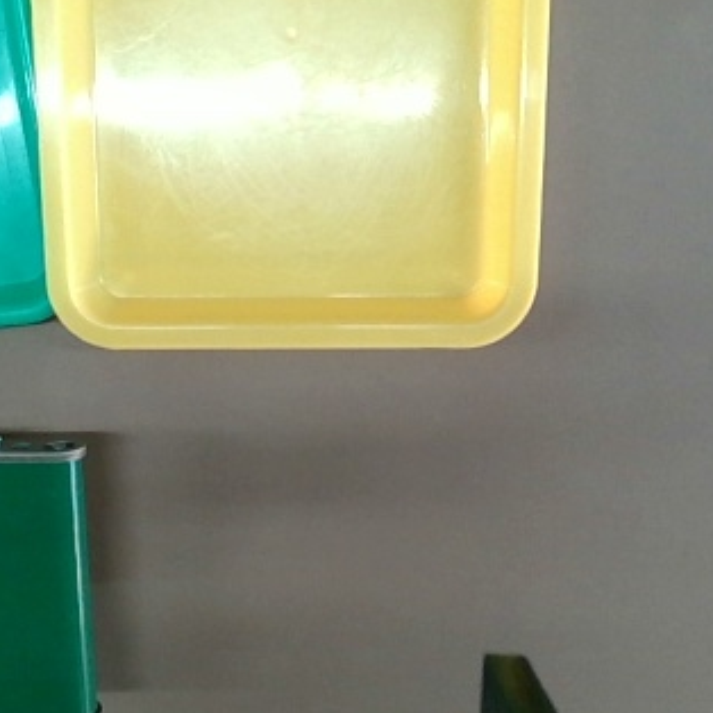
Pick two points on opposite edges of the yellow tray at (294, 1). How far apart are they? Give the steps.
True size: about 26.2 cm
Opposite edges: (39, 77), (546, 77)
Size in the image = 546 - 39 = 507 px
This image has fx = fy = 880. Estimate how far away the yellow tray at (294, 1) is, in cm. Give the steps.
Depth = focal length * true size / size in the image = 880 * 26.2 / 507 = 45.5 cm
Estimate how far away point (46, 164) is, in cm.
46.4
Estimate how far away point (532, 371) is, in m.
0.510
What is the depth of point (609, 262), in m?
0.497
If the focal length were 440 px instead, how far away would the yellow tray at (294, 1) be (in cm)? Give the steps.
Depth = focal length * true size / size in the image = 440 * 26.2 / 507 = 22.7 cm
